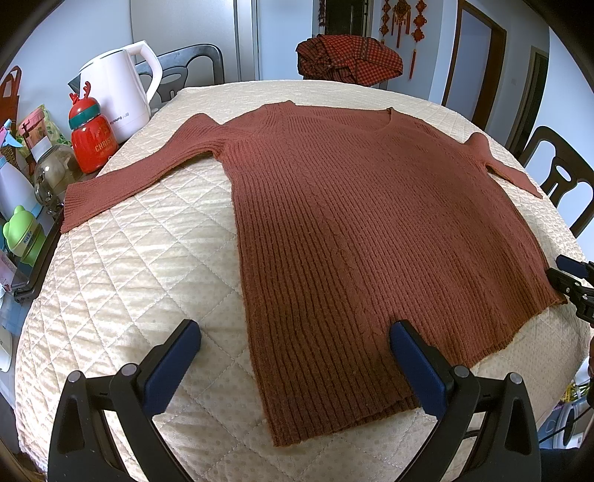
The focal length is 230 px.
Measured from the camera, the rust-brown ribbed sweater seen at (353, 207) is 16.8 cm away.
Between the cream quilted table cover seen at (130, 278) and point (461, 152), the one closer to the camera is the cream quilted table cover seen at (130, 278).
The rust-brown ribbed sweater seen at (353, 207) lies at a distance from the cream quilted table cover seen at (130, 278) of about 17.7 cm.
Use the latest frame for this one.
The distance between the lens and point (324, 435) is 8.2 cm.
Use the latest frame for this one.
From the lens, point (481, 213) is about 17.3 cm away.
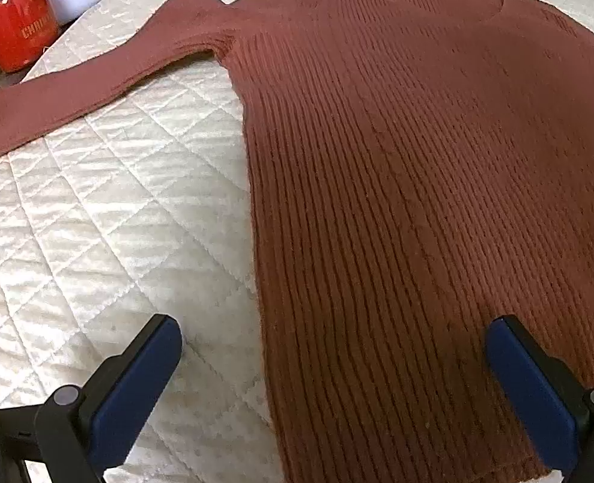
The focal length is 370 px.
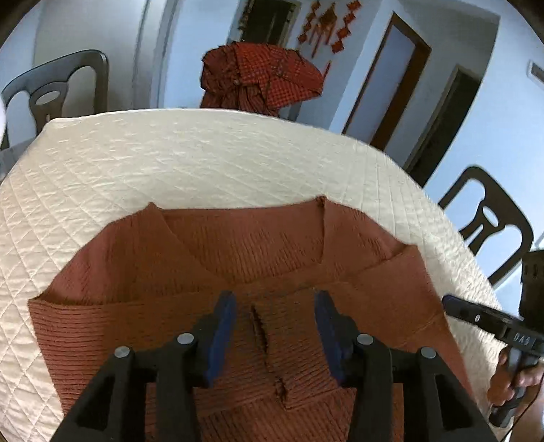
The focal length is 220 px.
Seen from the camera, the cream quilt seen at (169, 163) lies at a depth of 26.5 cm.
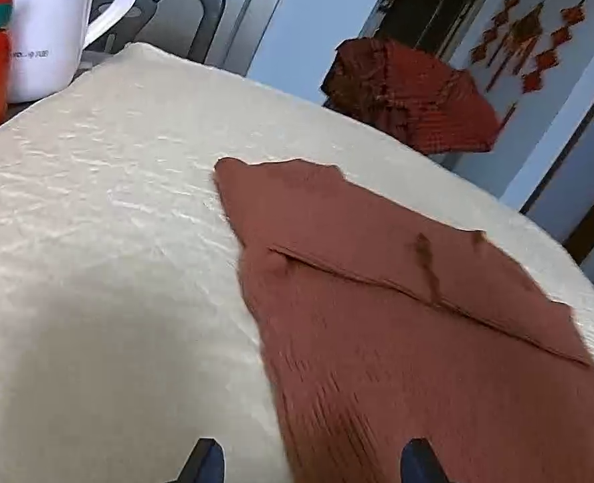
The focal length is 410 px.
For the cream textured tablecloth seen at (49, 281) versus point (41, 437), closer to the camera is point (41, 437).
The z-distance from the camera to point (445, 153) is 110.8 cm.
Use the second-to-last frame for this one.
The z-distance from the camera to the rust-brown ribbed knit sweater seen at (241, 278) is 16.8 cm.
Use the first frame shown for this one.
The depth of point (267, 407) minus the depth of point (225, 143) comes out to -12.8 cm.
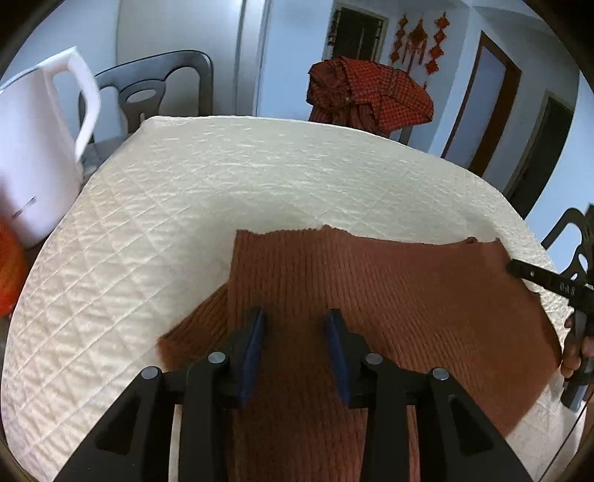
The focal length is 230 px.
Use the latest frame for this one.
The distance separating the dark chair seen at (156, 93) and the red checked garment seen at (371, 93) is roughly 69.0 cm.
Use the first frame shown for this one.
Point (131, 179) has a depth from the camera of 20.0 cm.
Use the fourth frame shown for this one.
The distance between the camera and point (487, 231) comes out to 53.1 cm.
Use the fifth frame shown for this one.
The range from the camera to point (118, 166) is 23.3 cm.
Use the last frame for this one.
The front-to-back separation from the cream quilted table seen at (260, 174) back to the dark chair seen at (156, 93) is 16.2 cm.
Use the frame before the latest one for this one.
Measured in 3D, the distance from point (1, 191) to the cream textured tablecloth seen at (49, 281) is 8.8 cm.
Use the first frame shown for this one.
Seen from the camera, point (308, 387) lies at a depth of 9.5 cm.
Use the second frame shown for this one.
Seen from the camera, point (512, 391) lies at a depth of 8.6 cm.
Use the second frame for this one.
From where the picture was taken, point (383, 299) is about 12.6 cm away.
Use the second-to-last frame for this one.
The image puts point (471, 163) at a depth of 280.0 cm.
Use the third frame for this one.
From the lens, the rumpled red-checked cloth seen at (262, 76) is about 72.2 cm away.
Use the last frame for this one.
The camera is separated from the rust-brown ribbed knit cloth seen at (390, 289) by 14.8 cm.
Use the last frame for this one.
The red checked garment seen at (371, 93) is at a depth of 62.9 cm.
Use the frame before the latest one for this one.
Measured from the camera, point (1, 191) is 19.9 cm away.
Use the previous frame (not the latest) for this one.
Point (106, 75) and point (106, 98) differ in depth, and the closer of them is point (106, 98).
